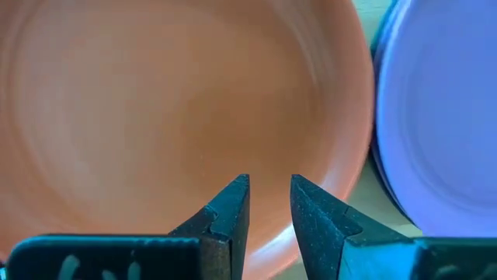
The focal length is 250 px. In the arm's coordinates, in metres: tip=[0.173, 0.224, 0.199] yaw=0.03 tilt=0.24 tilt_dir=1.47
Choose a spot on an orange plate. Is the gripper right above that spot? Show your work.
Orange plate: at (156, 101)
Going straight down, the gripper lands at: (265, 168)
Gap right in the image ≈ -0.061 m
Gap up in the image ≈ 0.039 m
Image right, in the arm's axes = (cos(yaw), sin(yaw)) = (cos(0.03), sin(0.03)) = (1.000, 0.030)
Image up, in the arm's axes = (-sin(yaw), cos(yaw)) = (-0.030, 1.000)
Move = gap right × image right + gap up × image up = -0.061 × (1.000, 0.030) + 0.039 × (-0.030, 1.000) = (-0.062, 0.037) m
Target = tip + move = (0.173, 0.224) + (-0.062, 0.037) = (0.111, 0.261) m
Distance to move = √((-0.062)² + 0.037²) = 0.072 m
Lined up (within 0.02 m)? 0.072 ≥ 0.02, so no
